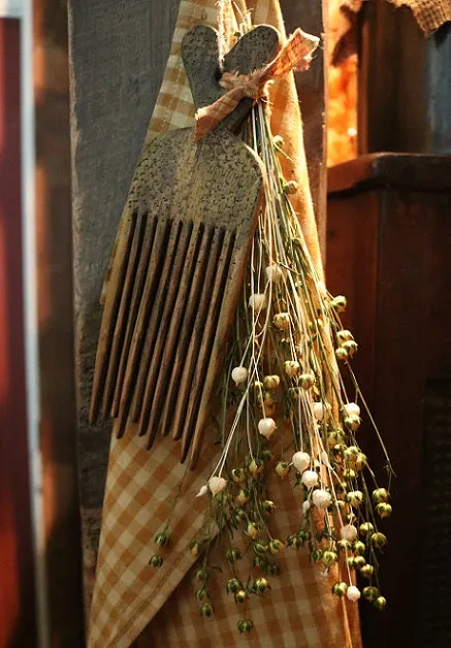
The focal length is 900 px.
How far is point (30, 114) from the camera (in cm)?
66.4
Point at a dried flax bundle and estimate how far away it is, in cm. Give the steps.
Position in the image: (287, 419)
Opposite edges: (250, 629), (262, 105)
Size in the image = √((262 - 250)² + (629 - 105)²) = 524 px
Actual size ≈ 30.0 cm
Distance = focal length × actual size / size in the image = 900 × 30.0 / 524 = 51.5 cm
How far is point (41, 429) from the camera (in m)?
0.689
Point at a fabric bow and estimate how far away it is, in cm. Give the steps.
Position in the image: (256, 81)
Opposite edges: (194, 129), (316, 36)
Size in the image = √((316 - 194)² + (129 - 36)²) = 153 px
Actual size ≈ 8.6 cm
Distance = focal length × actual size / size in the image = 900 × 8.6 / 153 = 50.6 cm
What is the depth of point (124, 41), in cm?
62.3
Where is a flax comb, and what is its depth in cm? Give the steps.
Position in the image: (180, 261)
Opposite edges: (149, 447), (254, 29)
Size in the image = √((254 - 149)² + (447 - 29)²) = 431 px
Actual size ≈ 25.1 cm
Distance = focal length × actual size / size in the image = 900 × 25.1 / 431 = 52.4 cm
